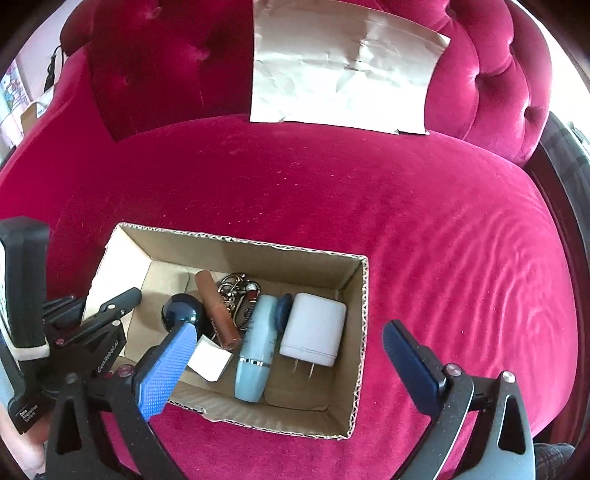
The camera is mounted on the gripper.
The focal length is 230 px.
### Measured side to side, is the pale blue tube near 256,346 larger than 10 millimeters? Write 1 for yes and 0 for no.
1

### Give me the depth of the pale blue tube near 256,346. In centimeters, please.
I'd estimate 15.9 centimeters.

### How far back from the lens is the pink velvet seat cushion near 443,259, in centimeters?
About 21.4 centimeters.

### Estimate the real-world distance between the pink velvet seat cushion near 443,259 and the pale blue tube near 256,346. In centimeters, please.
Somewhere around 21.6 centimeters.

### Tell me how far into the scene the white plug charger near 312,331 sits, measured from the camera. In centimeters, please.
I'd say 15.9 centimeters.

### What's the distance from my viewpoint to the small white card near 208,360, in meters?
That's 0.151 meters.

